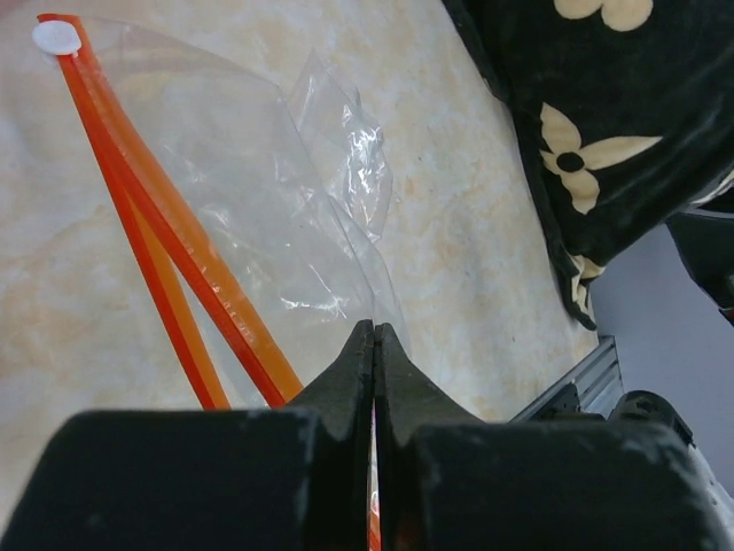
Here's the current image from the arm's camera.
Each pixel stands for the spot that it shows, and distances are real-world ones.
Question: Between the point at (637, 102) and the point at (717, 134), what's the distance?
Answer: About 10.3 cm apart.

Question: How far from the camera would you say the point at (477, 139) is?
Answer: It's roughly 54.2 cm from the lens.

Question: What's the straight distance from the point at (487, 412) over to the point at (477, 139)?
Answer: The distance is about 31.8 cm.

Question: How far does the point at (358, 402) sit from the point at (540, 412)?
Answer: That's roughly 54.1 cm.

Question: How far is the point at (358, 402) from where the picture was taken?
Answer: The depth is 8.4 cm.

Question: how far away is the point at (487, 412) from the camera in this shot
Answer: The camera is 48.4 cm from the point at (487, 412).

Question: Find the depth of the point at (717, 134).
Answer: About 51.1 cm from the camera.

